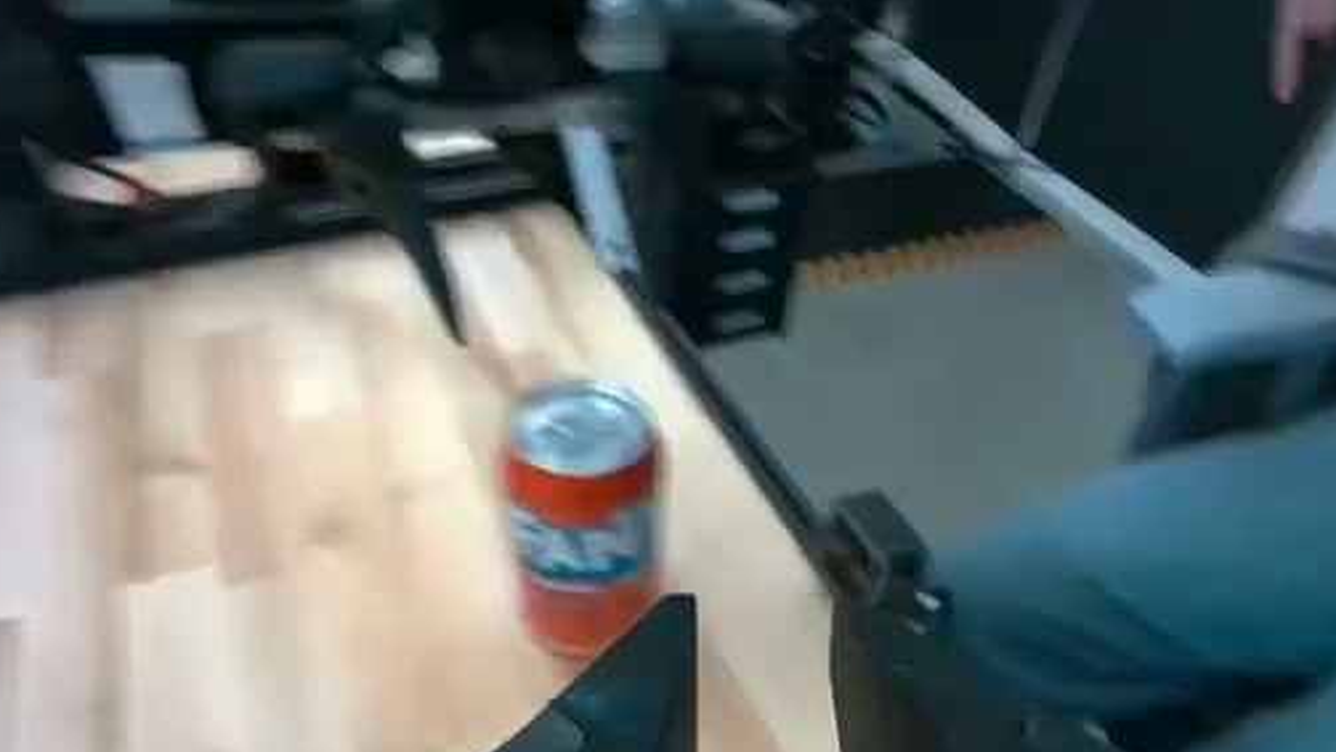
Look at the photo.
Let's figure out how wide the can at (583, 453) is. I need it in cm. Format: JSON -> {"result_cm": 5.7}
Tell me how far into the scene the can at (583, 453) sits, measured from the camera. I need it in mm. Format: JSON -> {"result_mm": 320}
